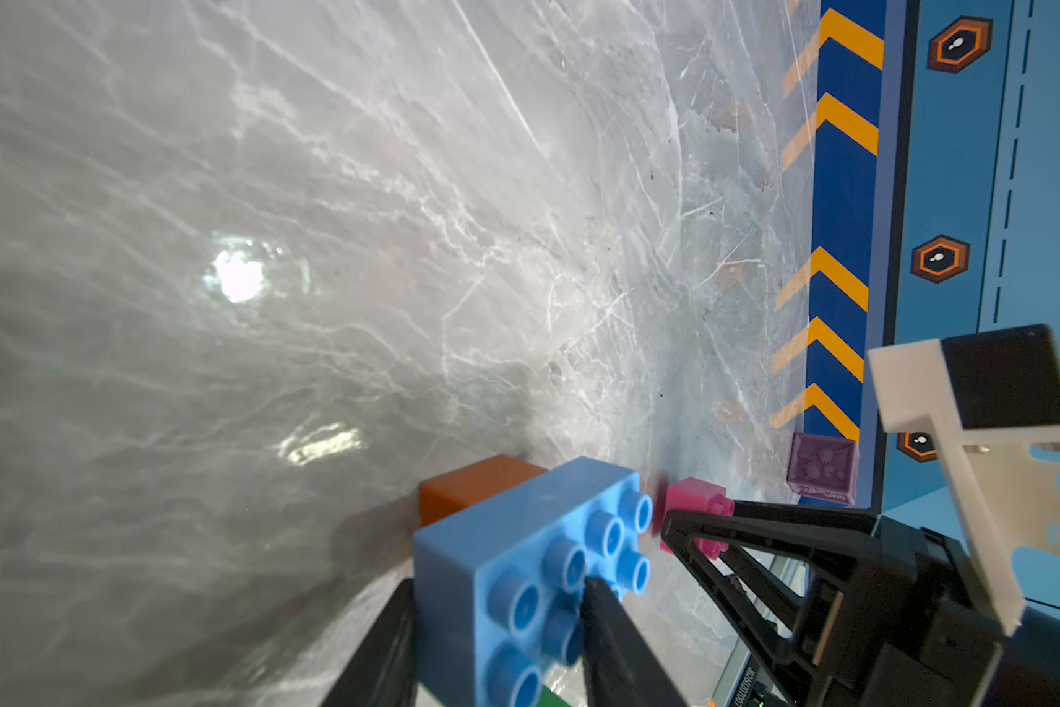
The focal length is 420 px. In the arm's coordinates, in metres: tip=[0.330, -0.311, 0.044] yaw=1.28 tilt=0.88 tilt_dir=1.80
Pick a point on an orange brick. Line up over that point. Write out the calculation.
Orange brick: pixel (469, 482)
Spot straight below the gripper: (504, 600)
Error right in the picture ≈ 0.007 m, ignoring height (the point only appears left of the landing spot because of the viewpoint)
Error up in the picture ≈ 0.020 m
Picture right, in the arm's axes = (cos(yaw), sin(yaw)) = (cos(1.28), sin(1.28)) = (0.287, 0.958)
Picture up, in the arm's axes = (-sin(yaw), cos(yaw)) = (-0.958, 0.287)
Move = error right * picture right + error up * picture up = 0.007 * (0.287, 0.958) + 0.020 * (-0.958, 0.287) = (-0.017, 0.012) m
Goal = tip + move = (0.330, -0.311) + (-0.017, 0.012) = (0.313, -0.299) m
Distance to move = sqrt((-0.017)^2 + 0.012^2) = 0.021 m
Lined up to begin with (within 0.02 m)? 0.021 >= 0.02, so no
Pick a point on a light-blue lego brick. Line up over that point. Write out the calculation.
Light-blue lego brick: pixel (502, 555)
Spot straight below the gripper: (504, 600)
Error right in the picture ≈ -0.012 m
Error up in the picture ≈ 0.018 m
Picture right, in the arm's axes = (cos(yaw), sin(yaw)) = (cos(1.28), sin(1.28)) = (0.287, 0.958)
Picture up, in the arm's axes = (-sin(yaw), cos(yaw)) = (-0.958, 0.287)
Move = error right * picture right + error up * picture up = -0.012 * (0.287, 0.958) + 0.018 * (-0.958, 0.287) = (-0.021, -0.006) m
Goal = tip + move = (0.330, -0.311) + (-0.021, -0.006) = (0.309, -0.317) m
Distance to move = sqrt((-0.021)^2 + (-0.006)^2) = 0.022 m
Lined up to begin with (within 0.02 m)? 0.022 >= 0.02, so no
